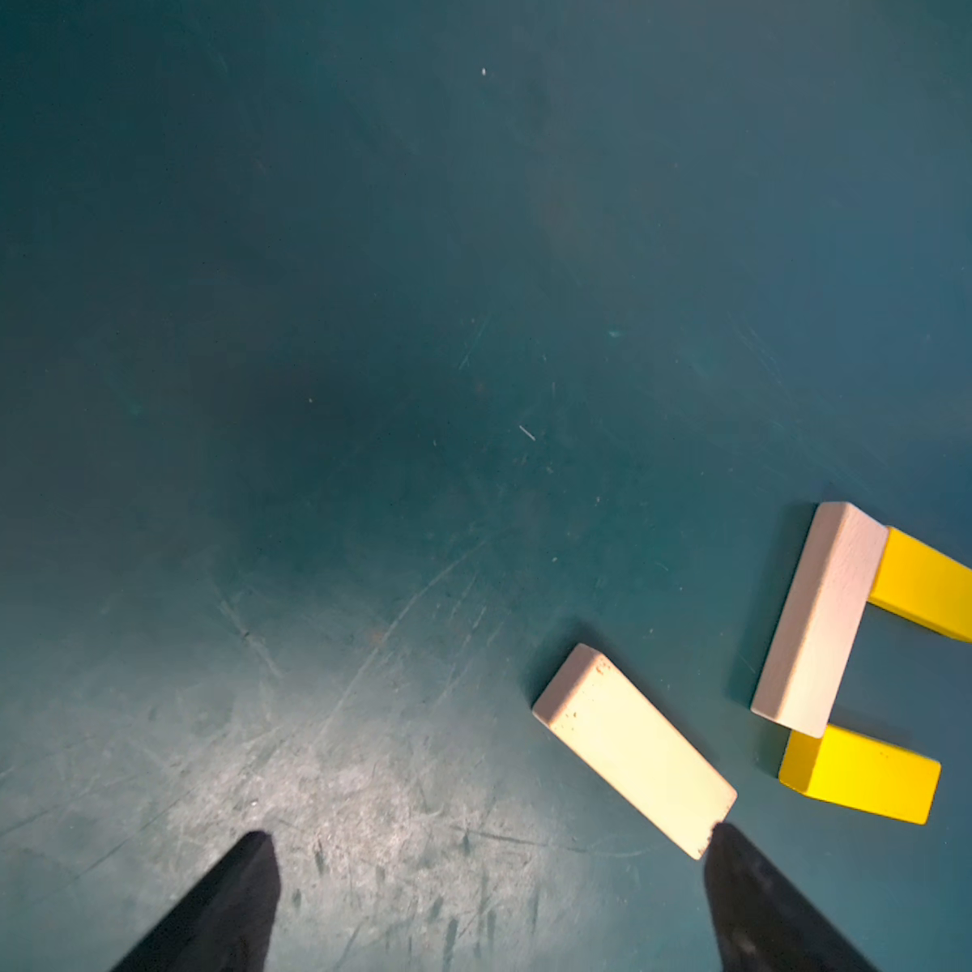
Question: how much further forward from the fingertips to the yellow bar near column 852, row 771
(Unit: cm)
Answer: approx. 9 centimetres

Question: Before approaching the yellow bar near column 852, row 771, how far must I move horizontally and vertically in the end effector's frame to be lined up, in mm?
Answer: right: 151 millimetres, down: 114 millimetres

